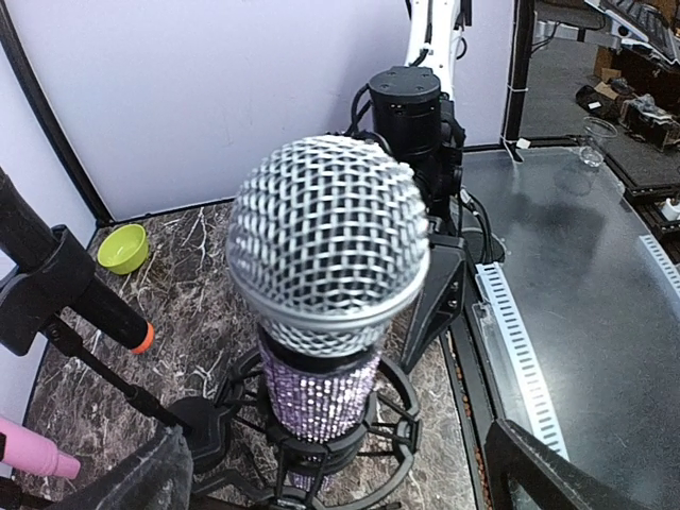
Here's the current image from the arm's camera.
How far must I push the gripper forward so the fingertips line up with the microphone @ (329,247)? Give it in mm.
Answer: 12 millimetres
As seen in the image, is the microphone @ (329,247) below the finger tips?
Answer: no
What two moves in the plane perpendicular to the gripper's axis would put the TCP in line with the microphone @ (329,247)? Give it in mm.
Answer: 3 millimetres left / 56 millimetres up
